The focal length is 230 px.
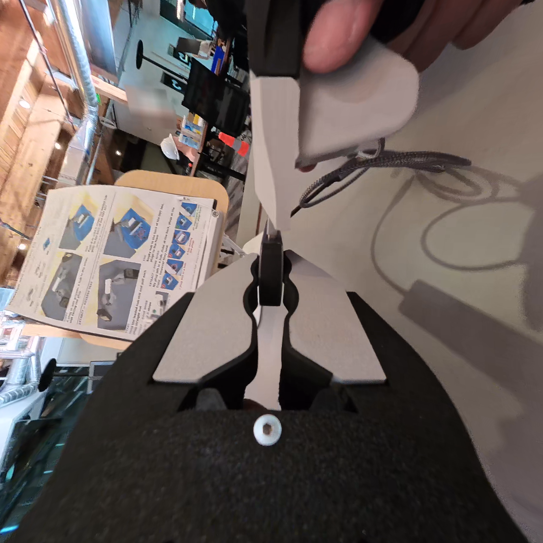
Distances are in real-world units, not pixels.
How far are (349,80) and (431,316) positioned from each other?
184 millimetres

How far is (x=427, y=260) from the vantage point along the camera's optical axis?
0.20 meters

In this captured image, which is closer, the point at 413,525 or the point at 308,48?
the point at 413,525

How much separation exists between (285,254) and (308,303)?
0.04m

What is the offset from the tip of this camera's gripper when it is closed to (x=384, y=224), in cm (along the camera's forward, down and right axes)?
(10.3, -4.1, 12.3)

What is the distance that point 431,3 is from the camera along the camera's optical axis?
0.09m

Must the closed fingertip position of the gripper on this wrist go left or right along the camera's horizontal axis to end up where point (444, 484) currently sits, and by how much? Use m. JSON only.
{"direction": "right", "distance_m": 0.033}

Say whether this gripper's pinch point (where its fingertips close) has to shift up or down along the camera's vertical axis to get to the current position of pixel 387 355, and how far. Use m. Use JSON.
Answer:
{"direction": "down", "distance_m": 0.035}

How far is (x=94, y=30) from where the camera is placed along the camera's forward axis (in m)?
3.92

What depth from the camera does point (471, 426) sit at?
0.501 feet

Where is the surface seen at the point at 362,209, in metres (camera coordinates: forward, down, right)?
(0.279, -0.075, 0.112)

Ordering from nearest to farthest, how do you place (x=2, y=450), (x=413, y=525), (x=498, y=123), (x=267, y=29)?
(x=413, y=525)
(x=267, y=29)
(x=498, y=123)
(x=2, y=450)

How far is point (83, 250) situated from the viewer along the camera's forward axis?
17.21 inches

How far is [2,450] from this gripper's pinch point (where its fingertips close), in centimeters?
581.4

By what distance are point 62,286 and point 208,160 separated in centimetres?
277.7

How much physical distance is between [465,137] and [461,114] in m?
0.03

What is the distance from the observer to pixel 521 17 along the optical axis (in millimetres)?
174

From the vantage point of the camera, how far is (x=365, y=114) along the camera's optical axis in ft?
0.27

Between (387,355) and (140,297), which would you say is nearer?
(387,355)

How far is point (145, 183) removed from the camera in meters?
0.45

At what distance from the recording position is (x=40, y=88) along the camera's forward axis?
161.21 inches

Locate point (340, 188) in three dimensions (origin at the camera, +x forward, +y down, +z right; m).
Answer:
(0.315, -0.115, 0.096)

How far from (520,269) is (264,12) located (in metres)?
0.20

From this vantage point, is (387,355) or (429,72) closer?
(387,355)

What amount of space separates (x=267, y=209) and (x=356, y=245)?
0.664ft

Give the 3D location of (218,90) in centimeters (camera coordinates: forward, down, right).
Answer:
(243.9, -193.7, -56.5)

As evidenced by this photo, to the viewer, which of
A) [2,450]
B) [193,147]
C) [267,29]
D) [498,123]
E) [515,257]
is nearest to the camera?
[267,29]
